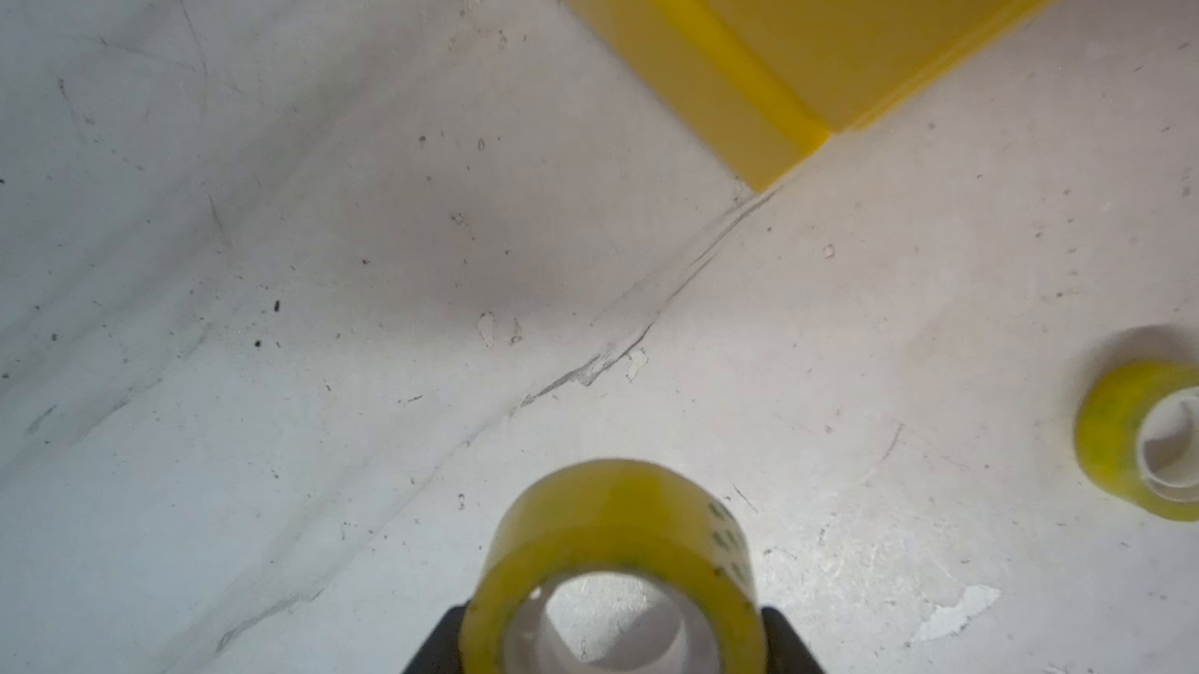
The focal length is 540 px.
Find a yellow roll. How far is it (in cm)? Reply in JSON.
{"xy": [656, 517], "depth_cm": 7.4}
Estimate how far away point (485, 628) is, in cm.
7.7
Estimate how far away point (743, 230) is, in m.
0.19
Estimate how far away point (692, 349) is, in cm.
19.3
